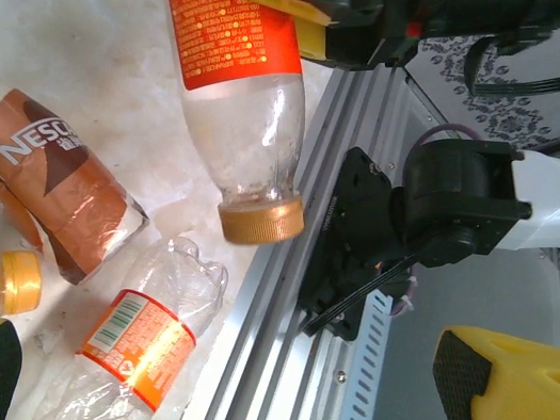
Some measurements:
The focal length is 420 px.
1. Is the statement 'the crushed bottle near x=129, y=341 is to the left of the gripper, as the camera sees it' true or false?
[1] true [2] false
[1]
2. Would nudging the brown-labelled bottle near x=38, y=160 rightward in the camera's view give it more room from the crushed bottle near x=129, y=341?
[1] yes [2] no
[2]
3. Poking the orange-labelled bottle near x=230, y=27 so it drifts toward the brown-labelled bottle near x=38, y=160: left or right side, as the camera sees it?
[1] left [2] right
[2]
